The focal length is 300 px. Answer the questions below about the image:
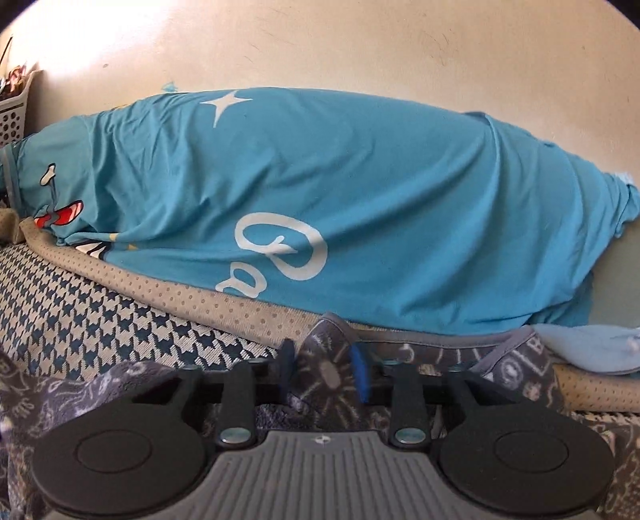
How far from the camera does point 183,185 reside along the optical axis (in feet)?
0.682

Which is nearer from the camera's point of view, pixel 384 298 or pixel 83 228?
pixel 384 298

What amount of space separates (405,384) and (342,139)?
0.159m

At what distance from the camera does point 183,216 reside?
216 mm

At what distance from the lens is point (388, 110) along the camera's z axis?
178 mm

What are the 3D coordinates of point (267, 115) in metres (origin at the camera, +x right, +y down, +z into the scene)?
(-0.040, -0.118, 0.193)

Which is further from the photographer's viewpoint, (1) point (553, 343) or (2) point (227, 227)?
(2) point (227, 227)

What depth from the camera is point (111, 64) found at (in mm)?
275

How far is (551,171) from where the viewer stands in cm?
14.7

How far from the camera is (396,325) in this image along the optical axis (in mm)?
195

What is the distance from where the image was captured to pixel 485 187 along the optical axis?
0.160 meters

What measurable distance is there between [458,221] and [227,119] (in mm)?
182

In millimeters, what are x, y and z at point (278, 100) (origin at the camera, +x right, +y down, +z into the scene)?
(-32, -132, 193)

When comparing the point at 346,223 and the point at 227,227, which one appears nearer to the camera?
the point at 346,223

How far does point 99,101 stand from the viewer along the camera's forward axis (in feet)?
1.021

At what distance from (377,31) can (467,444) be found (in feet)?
0.971

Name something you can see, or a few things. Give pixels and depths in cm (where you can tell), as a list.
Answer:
- pale blue cloth (591, 348)
- teal cloth (360, 180): 18.3 cm

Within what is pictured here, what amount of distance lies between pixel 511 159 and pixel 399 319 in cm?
13.2
